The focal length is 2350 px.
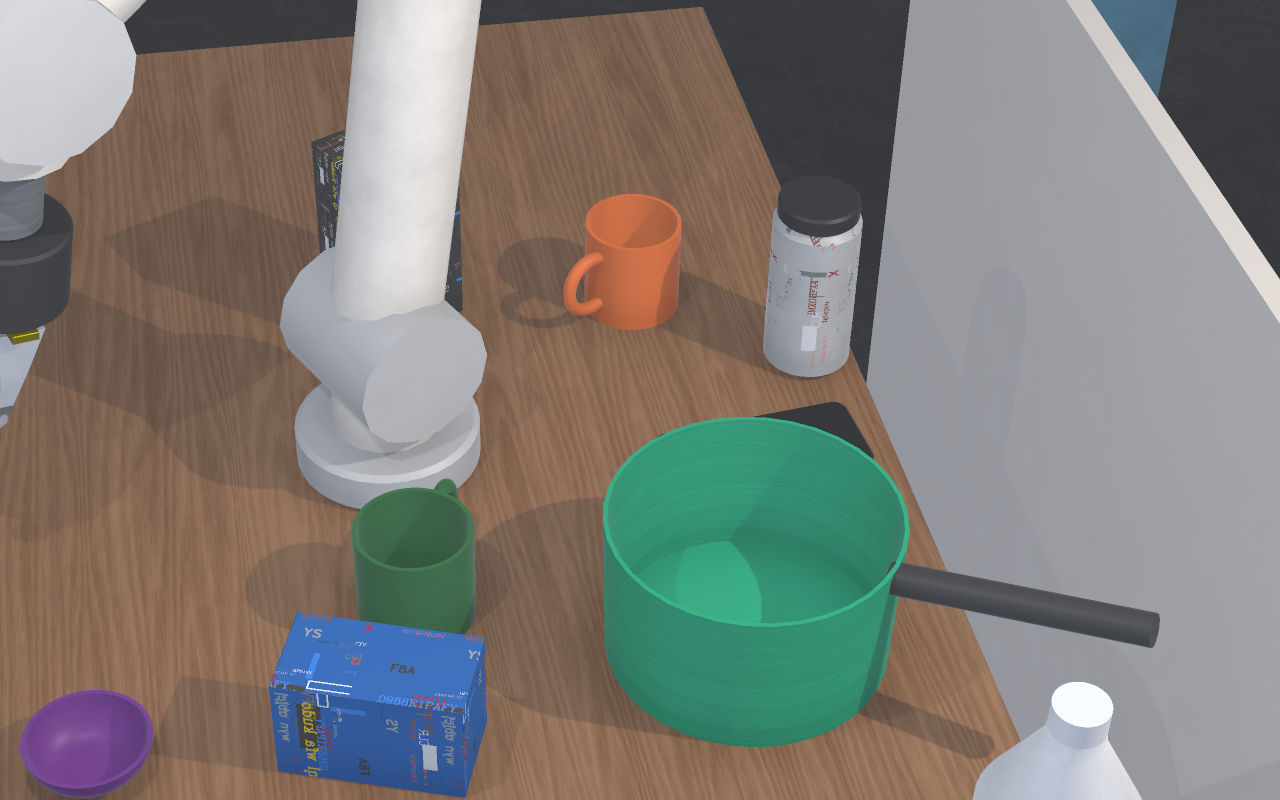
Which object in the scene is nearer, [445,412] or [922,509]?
[445,412]

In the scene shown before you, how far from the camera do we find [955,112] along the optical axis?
2202mm

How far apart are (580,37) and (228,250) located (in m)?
0.444

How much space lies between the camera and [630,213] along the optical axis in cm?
187.7

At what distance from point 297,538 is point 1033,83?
2.473ft

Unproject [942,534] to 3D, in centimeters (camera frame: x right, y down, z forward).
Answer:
(30.8, 13.7, 239.4)

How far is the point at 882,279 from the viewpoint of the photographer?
8.223 ft

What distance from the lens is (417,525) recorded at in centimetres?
161.9

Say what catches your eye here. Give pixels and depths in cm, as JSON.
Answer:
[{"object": "mug", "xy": [416, 542], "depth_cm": 163.0}, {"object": "jar", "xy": [812, 276], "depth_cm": 175.1}]

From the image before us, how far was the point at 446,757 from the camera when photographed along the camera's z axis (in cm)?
146.9

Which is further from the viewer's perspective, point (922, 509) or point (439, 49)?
point (922, 509)

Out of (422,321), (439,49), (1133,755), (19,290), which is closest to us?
(19,290)

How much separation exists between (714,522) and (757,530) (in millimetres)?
32

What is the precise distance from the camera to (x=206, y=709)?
154.4 cm

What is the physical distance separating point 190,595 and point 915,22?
1.018m

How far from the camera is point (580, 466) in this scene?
5.697 ft

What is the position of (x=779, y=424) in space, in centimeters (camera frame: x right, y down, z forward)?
(9.5, 1.7, 160.5)

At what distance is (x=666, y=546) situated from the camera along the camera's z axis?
5.429ft
